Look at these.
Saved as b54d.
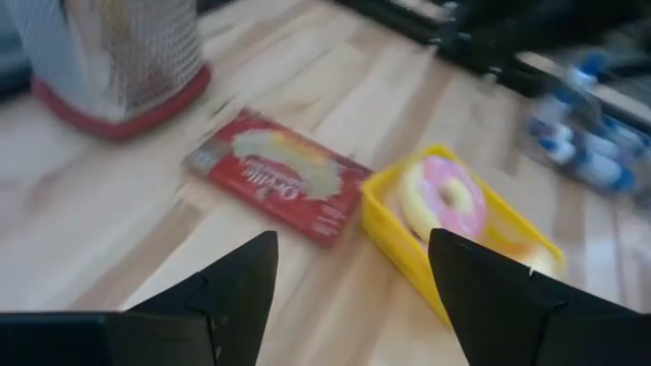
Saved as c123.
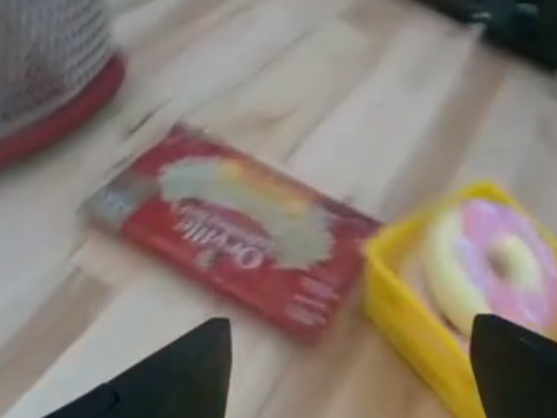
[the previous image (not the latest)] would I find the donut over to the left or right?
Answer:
right
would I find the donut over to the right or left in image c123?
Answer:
right
